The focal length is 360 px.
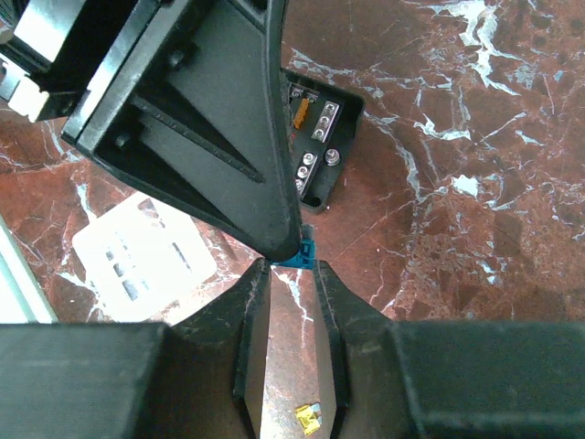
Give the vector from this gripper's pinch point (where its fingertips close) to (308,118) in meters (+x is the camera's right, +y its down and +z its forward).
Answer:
(0.015, -0.091, 0.105)

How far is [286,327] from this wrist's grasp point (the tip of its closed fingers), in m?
0.132

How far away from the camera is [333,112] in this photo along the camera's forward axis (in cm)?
25.3

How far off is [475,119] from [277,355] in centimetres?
22.9

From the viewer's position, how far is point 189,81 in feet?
0.358

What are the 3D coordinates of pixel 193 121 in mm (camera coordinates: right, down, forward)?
(-32, -32, 112)

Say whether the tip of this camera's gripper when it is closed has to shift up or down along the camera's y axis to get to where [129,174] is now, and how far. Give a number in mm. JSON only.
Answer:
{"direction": "up", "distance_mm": 33}

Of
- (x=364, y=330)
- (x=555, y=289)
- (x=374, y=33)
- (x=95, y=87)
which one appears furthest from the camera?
(x=374, y=33)

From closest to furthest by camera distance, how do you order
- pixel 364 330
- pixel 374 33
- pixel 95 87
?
1. pixel 364 330
2. pixel 95 87
3. pixel 374 33

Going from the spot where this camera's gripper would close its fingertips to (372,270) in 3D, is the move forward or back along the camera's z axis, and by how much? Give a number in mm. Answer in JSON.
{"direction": "forward", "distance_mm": 114}

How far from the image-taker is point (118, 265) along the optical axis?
0.859ft

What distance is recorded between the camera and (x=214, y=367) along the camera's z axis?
48 mm

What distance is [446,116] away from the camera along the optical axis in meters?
0.268

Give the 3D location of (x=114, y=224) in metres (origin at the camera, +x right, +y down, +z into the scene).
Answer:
(-0.134, 0.002, 0.266)

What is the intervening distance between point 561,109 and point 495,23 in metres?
0.082

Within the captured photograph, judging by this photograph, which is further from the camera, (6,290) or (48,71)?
(6,290)

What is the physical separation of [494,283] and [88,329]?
0.901 ft

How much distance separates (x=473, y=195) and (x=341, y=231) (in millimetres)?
99

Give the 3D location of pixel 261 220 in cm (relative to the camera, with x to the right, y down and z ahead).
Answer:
(-1.2, -0.1, 13.0)

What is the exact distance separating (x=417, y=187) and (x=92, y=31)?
0.738ft

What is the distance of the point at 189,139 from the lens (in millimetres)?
113

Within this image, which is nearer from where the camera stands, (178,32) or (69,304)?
(178,32)

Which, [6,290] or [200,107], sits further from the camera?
[6,290]

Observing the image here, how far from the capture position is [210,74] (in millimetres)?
108

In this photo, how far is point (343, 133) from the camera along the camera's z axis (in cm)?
25.7

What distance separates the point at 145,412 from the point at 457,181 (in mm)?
271

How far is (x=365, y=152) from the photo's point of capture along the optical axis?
0.272 meters
